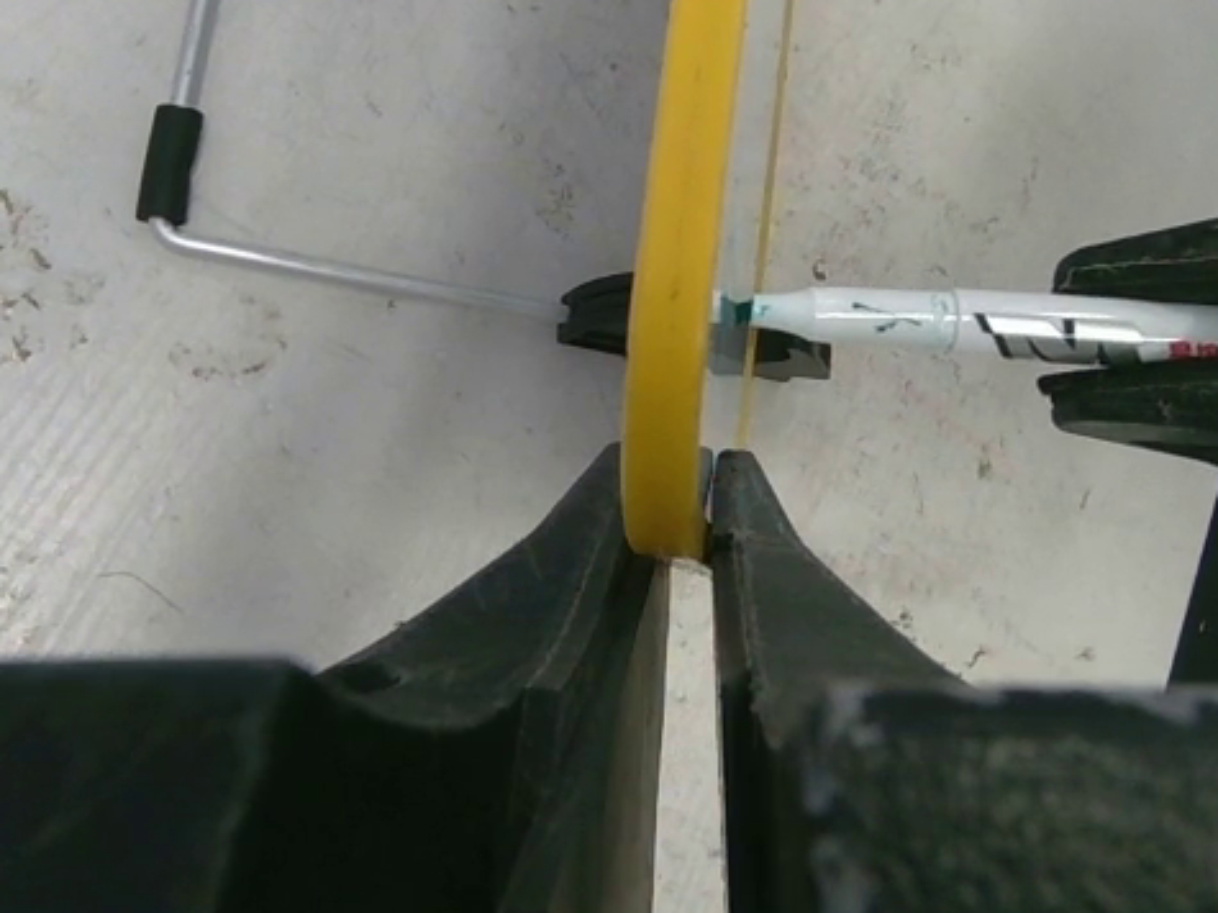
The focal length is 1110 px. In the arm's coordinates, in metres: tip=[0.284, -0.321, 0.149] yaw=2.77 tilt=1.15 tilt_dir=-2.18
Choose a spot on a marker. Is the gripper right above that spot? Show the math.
Marker: at (1050, 329)
Spot straight below the gripper: (443, 518)
Error right in the picture ~ 0.048 m
Error up in the picture ~ 0.021 m
Picture right, in the arm's axes = (cos(yaw), sin(yaw)) = (cos(2.77), sin(2.77)) = (-0.932, 0.363)
Picture up, in the arm's axes = (-sin(yaw), cos(yaw)) = (-0.363, -0.932)
Move = error right * picture right + error up * picture up = 0.048 * (-0.932, 0.363) + 0.021 * (-0.363, -0.932) = (-0.052, -0.002) m
Target = tip + move = (0.284, -0.321) + (-0.052, -0.002) = (0.232, -0.323) m
Distance to move = sqrt((-0.052)**2 + (-0.002)**2) = 0.052 m
Lined up (within 0.02 m)? 0.052 >= 0.02, so no
